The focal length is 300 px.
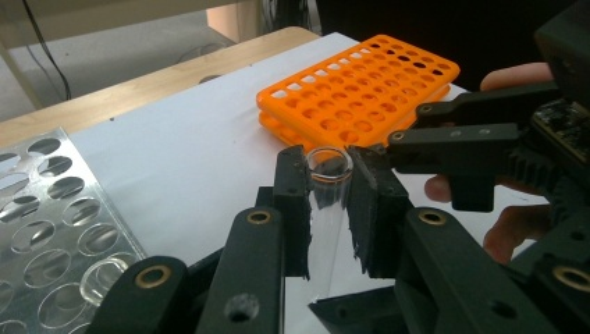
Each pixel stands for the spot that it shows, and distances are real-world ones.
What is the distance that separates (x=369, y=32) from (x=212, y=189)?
117.0 centimetres

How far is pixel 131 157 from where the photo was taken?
0.298 m

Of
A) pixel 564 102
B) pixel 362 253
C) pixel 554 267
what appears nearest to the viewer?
pixel 554 267

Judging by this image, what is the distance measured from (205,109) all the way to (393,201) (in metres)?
0.321

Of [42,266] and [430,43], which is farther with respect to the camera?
[430,43]

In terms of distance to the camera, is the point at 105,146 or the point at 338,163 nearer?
the point at 338,163

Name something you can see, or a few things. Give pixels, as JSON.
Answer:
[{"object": "glass test tube", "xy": [327, 183]}]

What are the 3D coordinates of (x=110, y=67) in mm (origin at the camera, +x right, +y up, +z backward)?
(-1068, 579, -1738)

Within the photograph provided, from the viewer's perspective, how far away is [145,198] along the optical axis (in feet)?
0.871

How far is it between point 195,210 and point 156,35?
2.213m

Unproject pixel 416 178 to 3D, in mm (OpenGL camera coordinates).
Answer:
(123, -12, -303)

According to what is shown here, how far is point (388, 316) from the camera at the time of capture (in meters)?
0.072

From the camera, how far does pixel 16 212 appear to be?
0.164 metres

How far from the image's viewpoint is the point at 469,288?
5.3 centimetres

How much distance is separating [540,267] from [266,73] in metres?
0.410

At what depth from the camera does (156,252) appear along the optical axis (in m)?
0.231

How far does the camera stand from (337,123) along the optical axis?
281 millimetres

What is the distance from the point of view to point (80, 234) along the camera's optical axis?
158 millimetres
